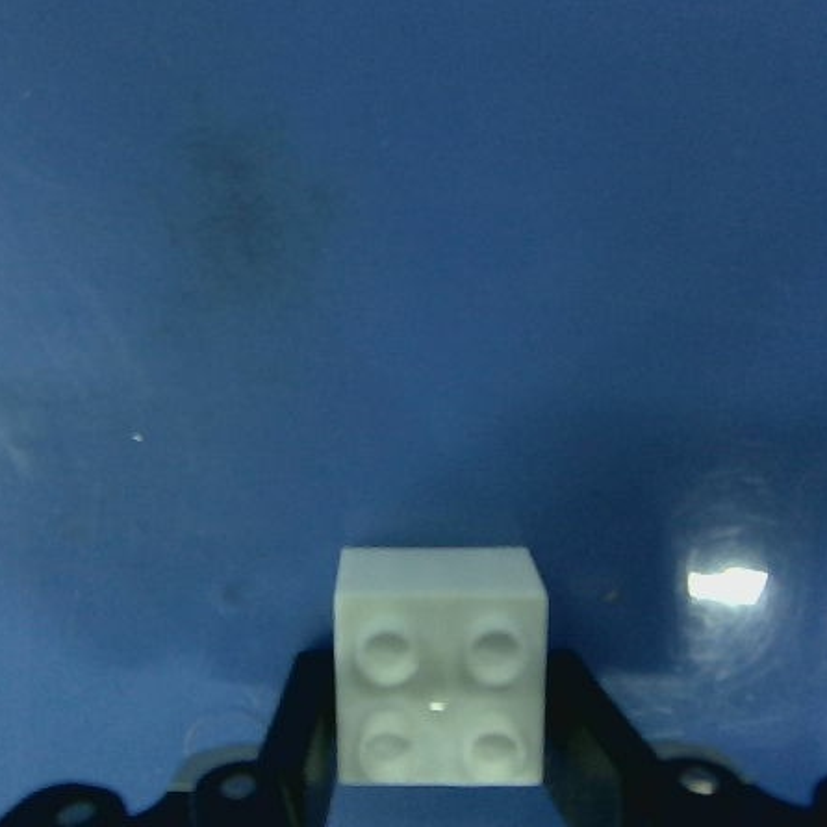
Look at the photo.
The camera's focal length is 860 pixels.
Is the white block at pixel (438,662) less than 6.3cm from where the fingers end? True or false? True
